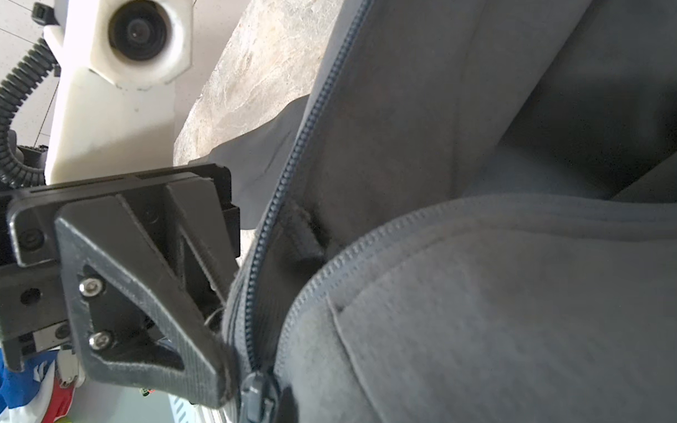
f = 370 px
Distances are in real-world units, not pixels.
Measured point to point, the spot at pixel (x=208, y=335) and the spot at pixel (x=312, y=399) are 1.6 inches apart.
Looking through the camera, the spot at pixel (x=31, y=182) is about 6.1 inches away.
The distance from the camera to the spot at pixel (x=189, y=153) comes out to 22.1 inches.
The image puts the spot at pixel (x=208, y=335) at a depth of 4.4 inches.
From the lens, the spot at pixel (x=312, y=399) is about 3.5 inches away.
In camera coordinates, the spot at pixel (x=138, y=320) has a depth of 5.5 inches.
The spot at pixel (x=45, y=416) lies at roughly 24.4 inches from the camera.
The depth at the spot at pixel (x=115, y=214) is 5.2 inches.
